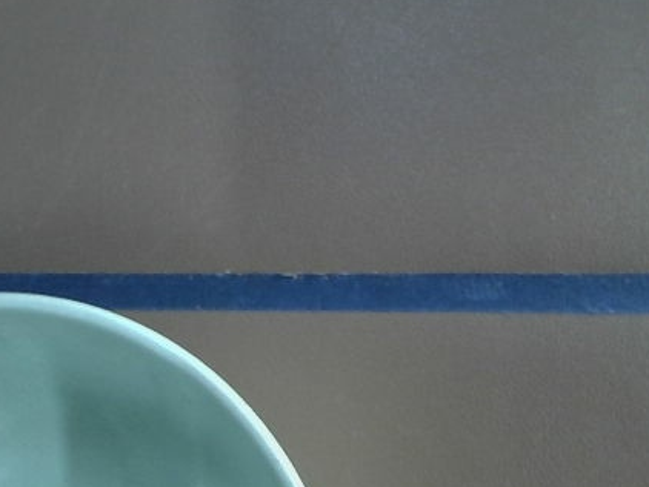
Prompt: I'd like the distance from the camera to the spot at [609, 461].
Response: approx. 17.1 centimetres

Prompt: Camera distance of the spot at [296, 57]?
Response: approx. 19.5 centimetres

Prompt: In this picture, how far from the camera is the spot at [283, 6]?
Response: approx. 19.8 centimetres

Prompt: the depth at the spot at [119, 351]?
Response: approx. 14.7 centimetres

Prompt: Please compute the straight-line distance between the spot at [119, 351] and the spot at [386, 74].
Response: approx. 10.0 centimetres

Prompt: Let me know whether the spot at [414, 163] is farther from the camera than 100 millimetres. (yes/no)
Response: yes

